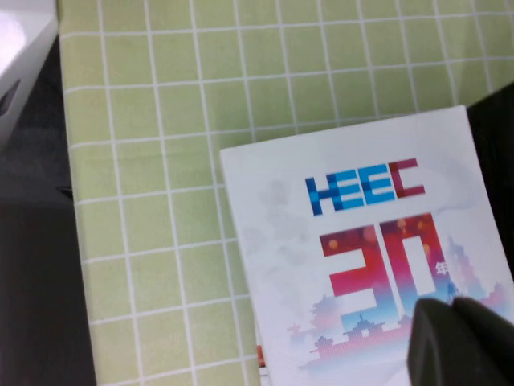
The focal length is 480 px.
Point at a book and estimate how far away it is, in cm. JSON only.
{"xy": [361, 220], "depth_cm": 40.3}
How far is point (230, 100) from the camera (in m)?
0.447
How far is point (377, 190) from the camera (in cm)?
41.1
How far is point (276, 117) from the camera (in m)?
0.452
